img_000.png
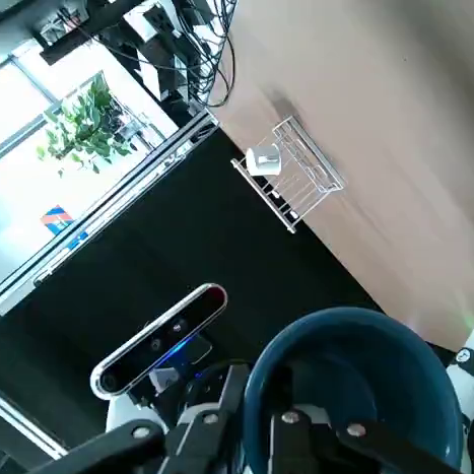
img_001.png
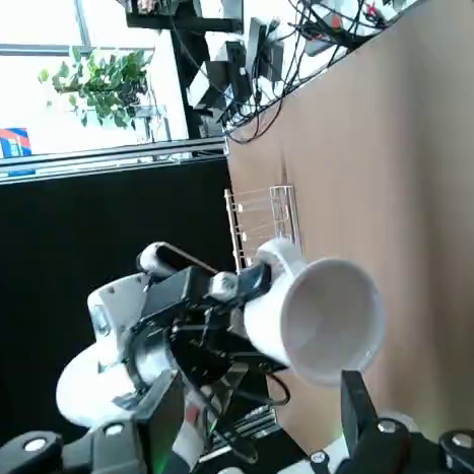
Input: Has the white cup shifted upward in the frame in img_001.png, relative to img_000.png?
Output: no
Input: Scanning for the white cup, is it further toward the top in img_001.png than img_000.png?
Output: no
